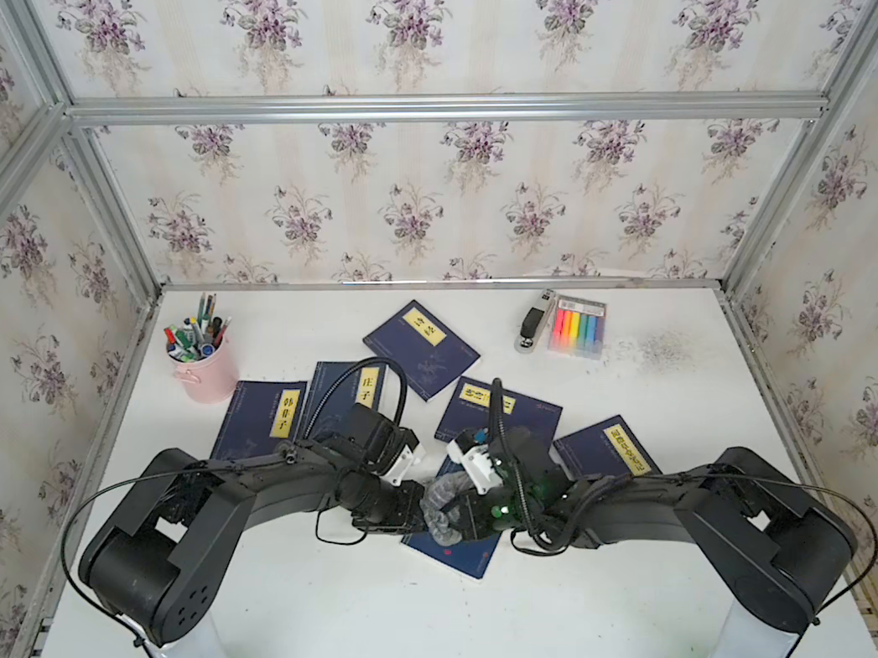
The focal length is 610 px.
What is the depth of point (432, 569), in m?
0.873
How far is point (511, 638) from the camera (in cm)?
81.8
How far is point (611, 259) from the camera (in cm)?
126.6
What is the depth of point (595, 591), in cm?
85.8
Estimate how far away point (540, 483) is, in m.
0.741
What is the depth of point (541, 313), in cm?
112.6
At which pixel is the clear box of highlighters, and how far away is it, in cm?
(578, 326), 115.9 cm
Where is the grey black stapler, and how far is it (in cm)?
(533, 329), 110.1 cm
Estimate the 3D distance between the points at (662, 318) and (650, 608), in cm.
56.8
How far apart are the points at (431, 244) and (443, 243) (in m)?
0.023
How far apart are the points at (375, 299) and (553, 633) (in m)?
0.720
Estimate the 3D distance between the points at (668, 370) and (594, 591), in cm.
44.0
